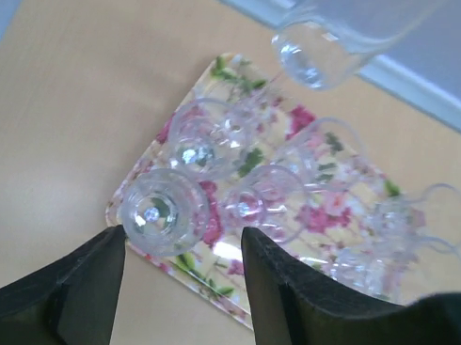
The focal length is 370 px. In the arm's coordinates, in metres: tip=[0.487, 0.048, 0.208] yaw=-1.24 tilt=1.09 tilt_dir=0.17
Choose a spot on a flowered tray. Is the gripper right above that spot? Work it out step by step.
Flowered tray: pixel (210, 270)
Spot straight below the gripper: (130, 248)
Gap right in the picture ≈ 0.074 m
Gap up in the picture ≈ -0.020 m
Picture right, in the arm's axes = (cos(yaw), sin(yaw)) = (cos(-1.24), sin(-1.24)) = (0.325, -0.946)
Picture up, in the arm's axes = (-sin(yaw), cos(yaw)) = (0.946, 0.325)
Move = gap right × picture right + gap up × picture up = 0.074 × (0.325, -0.946) + (-0.020) × (0.946, 0.325) = (0.005, -0.077) m
Target = tip + move = (0.487, 0.048) + (0.005, -0.077) = (0.492, -0.029) m
Length of the move = √(0.005² + (-0.077)²) = 0.077 m
Lined up (within 0.02 m)? 0.077 ≥ 0.02, so no
